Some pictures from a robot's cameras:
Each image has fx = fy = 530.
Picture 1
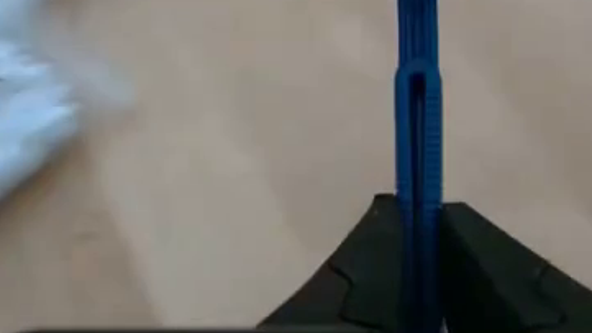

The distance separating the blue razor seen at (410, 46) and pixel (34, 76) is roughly 126 millimetres.
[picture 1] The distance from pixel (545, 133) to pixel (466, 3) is 63 millimetres.
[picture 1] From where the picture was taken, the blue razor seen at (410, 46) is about 99 millimetres away.
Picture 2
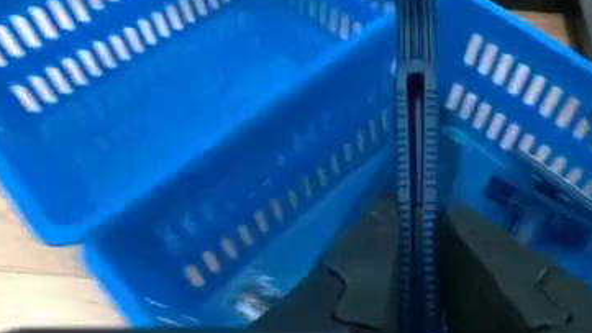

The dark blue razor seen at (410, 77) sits 101 millimetres from the camera.
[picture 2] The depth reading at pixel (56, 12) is 217 millimetres.
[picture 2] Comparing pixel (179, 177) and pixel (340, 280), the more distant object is pixel (179, 177).
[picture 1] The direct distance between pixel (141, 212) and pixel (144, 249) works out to 13 millimetres.
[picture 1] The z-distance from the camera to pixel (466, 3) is 210 millimetres.
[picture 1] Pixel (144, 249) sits 178 millimetres from the camera.
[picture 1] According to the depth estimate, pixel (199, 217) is 183 millimetres from the camera.
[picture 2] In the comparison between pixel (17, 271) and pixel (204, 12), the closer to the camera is pixel (17, 271).
